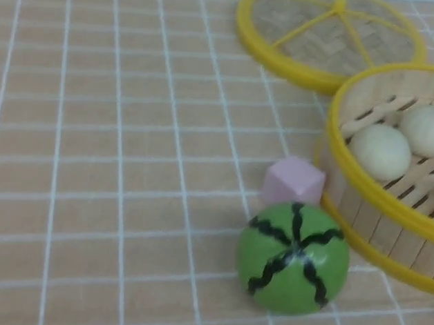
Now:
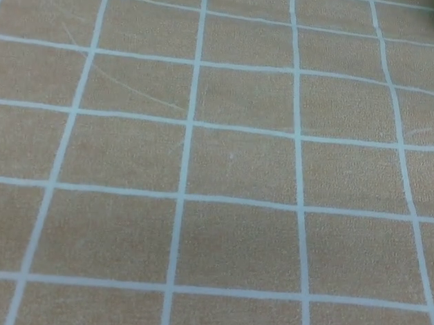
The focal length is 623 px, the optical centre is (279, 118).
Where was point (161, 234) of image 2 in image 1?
out of view
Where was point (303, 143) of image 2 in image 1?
out of view
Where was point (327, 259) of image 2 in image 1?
out of view
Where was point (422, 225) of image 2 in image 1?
out of view
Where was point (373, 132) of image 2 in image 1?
out of view
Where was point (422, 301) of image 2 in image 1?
out of view
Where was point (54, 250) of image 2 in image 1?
out of view
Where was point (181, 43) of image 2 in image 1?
out of view
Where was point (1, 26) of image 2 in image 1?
out of view
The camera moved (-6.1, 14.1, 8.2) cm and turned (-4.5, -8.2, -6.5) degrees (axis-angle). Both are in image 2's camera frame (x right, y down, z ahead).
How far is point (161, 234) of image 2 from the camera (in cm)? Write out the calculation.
Match in image 1: out of view, so can't triangulate
Estimated depth ~ 22.9 cm
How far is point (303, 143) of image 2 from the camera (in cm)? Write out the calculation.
Match in image 1: out of view, so can't triangulate
Estimated depth ~ 27.3 cm
